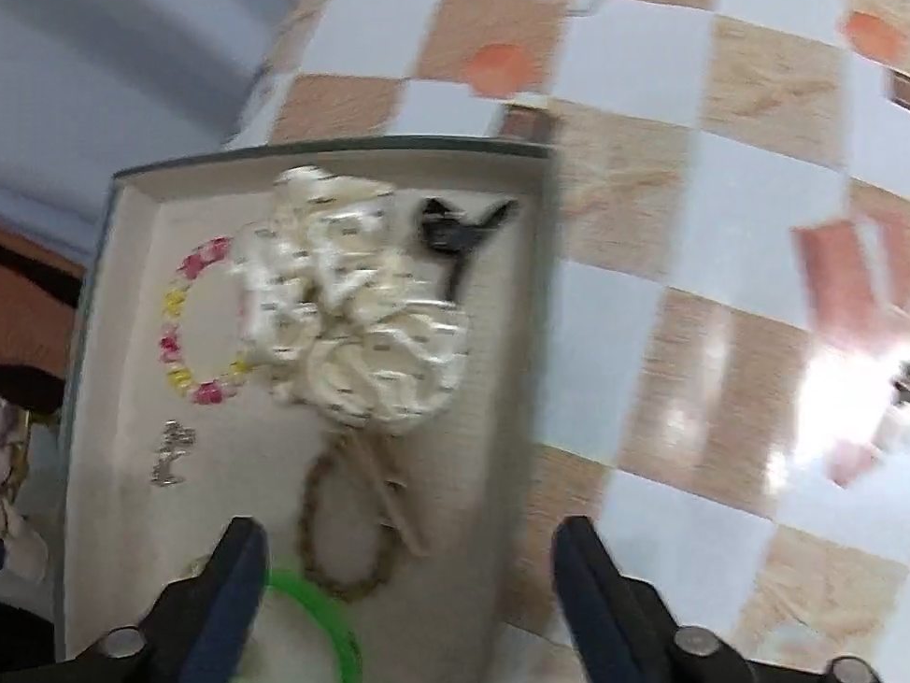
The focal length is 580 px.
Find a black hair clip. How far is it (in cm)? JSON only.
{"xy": [446, 234], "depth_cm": 19.6}
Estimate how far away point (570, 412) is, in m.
0.196
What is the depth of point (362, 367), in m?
0.197
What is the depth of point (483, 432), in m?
0.202
